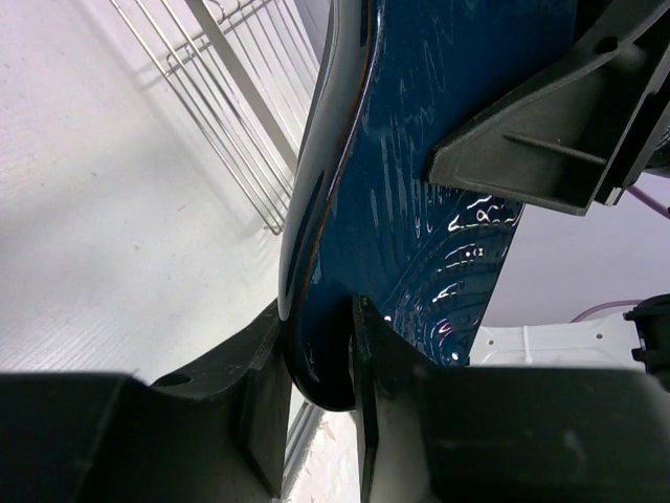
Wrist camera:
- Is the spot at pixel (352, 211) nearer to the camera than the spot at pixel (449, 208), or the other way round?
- The spot at pixel (352, 211).
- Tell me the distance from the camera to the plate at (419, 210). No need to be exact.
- Roughly 15 cm.
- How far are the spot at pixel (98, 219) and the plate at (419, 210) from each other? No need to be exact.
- Roughly 26 cm.
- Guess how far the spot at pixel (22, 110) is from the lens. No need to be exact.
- Roughly 27 cm.
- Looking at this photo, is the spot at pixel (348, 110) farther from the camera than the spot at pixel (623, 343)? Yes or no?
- No.
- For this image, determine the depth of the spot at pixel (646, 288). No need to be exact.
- Roughly 73 cm.
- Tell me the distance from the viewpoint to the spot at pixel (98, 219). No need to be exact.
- Roughly 31 cm.
